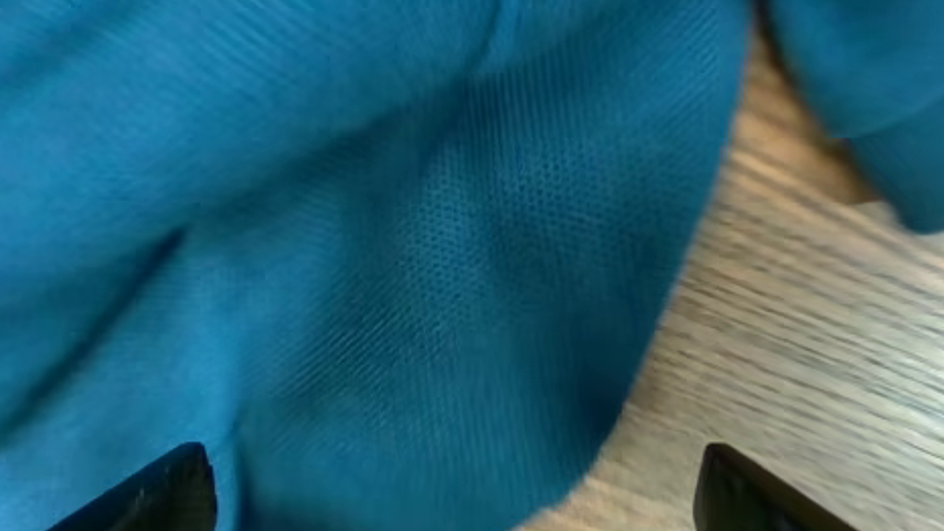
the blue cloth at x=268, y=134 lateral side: Left
